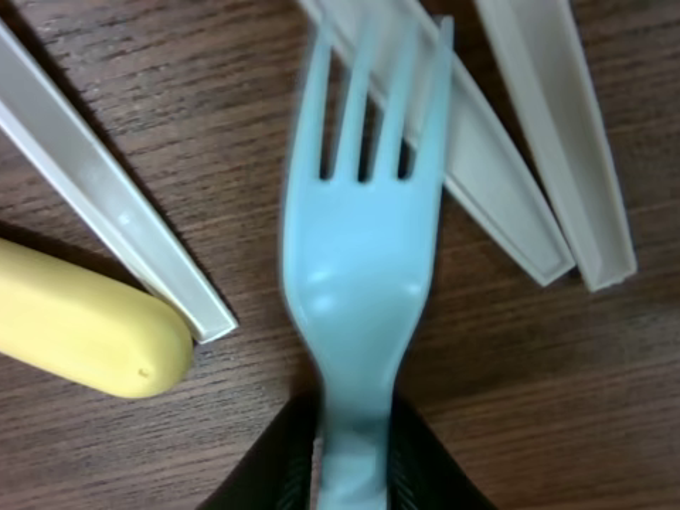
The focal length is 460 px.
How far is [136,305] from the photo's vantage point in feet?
0.266

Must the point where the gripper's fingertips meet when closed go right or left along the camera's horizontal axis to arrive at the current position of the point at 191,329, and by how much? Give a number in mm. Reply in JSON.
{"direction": "left", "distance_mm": 30}

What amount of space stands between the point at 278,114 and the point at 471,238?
38 mm

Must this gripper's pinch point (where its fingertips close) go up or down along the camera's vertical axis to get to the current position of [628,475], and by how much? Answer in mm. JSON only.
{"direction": "down", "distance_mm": 18}

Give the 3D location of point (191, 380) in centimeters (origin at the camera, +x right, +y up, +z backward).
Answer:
(-3.0, -2.5, -9.2)

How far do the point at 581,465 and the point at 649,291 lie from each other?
4.6 cm

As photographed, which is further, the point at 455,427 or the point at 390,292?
the point at 455,427

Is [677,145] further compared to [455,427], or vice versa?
[455,427]

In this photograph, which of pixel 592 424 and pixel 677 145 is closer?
pixel 677 145

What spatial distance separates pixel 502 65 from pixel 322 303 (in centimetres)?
4.6

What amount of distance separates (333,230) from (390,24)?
3.1 cm

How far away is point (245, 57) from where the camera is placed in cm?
6.8

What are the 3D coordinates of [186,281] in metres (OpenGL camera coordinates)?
(-0.027, -0.005, -0.083)

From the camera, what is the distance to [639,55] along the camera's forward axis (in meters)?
0.068

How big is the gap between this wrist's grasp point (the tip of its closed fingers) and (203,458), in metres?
0.034

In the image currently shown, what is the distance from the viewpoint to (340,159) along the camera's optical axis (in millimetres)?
71

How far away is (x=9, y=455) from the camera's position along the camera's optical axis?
10.0 cm

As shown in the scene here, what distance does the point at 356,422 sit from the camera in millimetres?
86

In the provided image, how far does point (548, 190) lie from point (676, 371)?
0.053 metres

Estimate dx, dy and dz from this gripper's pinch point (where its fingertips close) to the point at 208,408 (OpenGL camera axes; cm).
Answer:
(-2.9, 0.2, -0.1)

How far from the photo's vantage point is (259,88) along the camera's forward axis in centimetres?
7.0

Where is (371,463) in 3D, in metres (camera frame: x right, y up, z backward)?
(0.006, -0.040, -0.088)

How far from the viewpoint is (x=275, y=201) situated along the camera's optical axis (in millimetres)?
77

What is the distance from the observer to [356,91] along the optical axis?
0.220ft
